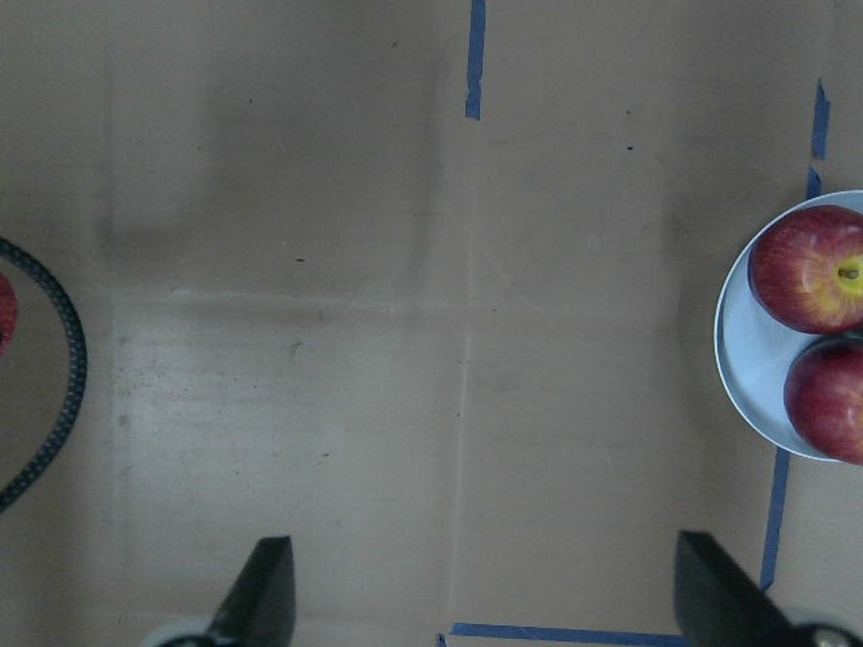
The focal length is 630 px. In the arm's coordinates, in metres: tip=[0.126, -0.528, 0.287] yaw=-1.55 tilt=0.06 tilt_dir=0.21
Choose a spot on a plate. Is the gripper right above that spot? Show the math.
Plate: pixel (757, 349)
Going straight down, the gripper lands at: (459, 387)
Offset right in the image ≈ 0.205 m
Offset up in the image ≈ 0.024 m
Image right, in the arm's axes = (cos(yaw), sin(yaw)) = (cos(-1.55), sin(-1.55)) = (0.021, -1.000)
Image up, in the arm's axes = (-sin(yaw), cos(yaw)) = (1.000, 0.021)
Move = offset right × image right + offset up × image up = 0.205 × (0.021, -1.000) + 0.024 × (1.000, 0.021) = (0.028, -0.204) m
New position = tip + move = (0.126, -0.528) + (0.028, -0.204) = (0.154, -0.732) m
Distance to move = √(0.028² + (-0.204)²) = 0.206 m
Lined up (within 0.02 m)? 0.206 ≥ 0.02, so no
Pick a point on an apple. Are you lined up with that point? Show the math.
Apple: pixel (807, 256)
Going straight down, the gripper lands at: (459, 387)
Offset right in the image ≈ 0.202 m
Offset up in the image ≈ 0.083 m
Image right, in the arm's axes = (cos(yaw), sin(yaw)) = (cos(-1.55), sin(-1.55)) = (0.021, -1.000)
Image up, in the arm's axes = (-sin(yaw), cos(yaw)) = (1.000, 0.021)
Move = offset right × image right + offset up × image up = 0.202 × (0.021, -1.000) + 0.083 × (1.000, 0.021) = (0.087, -0.200) m
New position = tip + move = (0.126, -0.528) + (0.087, -0.200) = (0.213, -0.728) m
Distance to move = √(0.087² + (-0.200)²) = 0.218 m
Lined up (within 0.02 m)? 0.218 ≥ 0.02, so no
